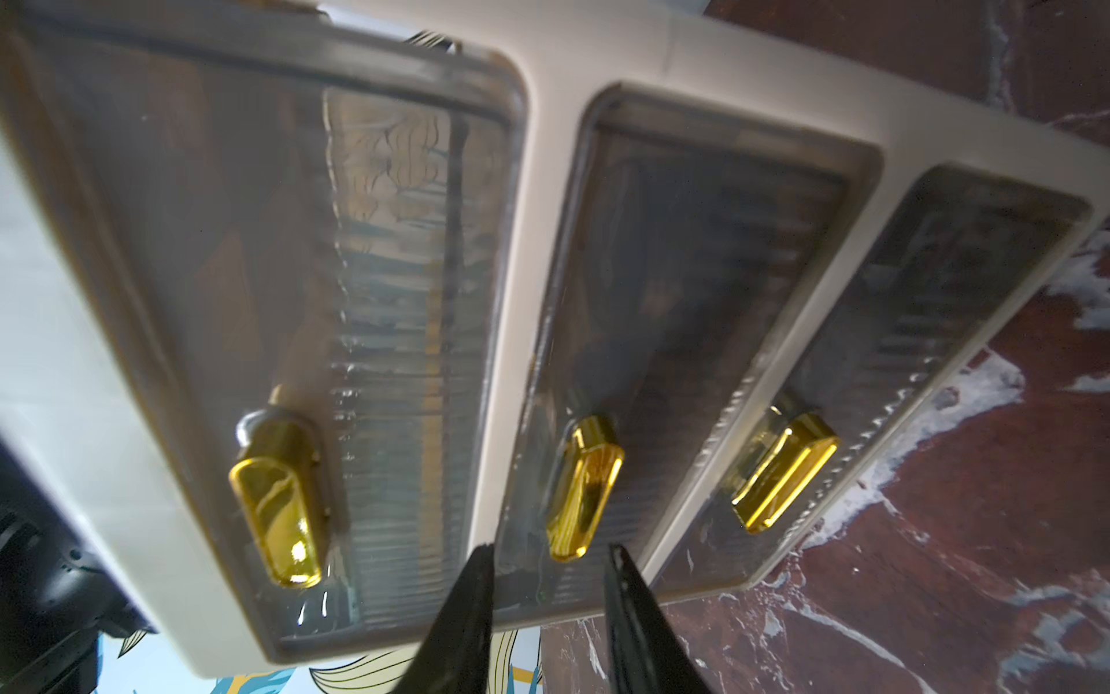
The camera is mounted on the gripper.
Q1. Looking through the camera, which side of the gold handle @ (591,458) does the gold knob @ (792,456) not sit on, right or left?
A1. left

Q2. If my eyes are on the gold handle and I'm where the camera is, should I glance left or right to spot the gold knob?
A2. right

